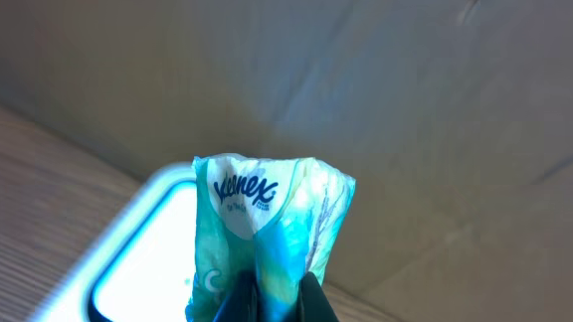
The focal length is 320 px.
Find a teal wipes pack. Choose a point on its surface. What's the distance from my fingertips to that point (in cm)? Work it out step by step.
Where the fingertips would meet: pixel (286, 290), depth ≈ 9.5 cm
Teal wipes pack: pixel (273, 203), depth ≈ 8.0 cm
Forward = object depth - fingertip depth = 8.0 - 9.5 = -1.5 cm
Right of the fingertips ≈ -0.3 cm
Down from the fingertips ≈ -2.7 cm
Distance = √(forward² + right² + down²) = √((-1.5)² + (-0.3)² + (-2.7)²) = 3.1 cm
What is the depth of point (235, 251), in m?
0.087
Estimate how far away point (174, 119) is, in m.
0.227
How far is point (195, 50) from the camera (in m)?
0.190
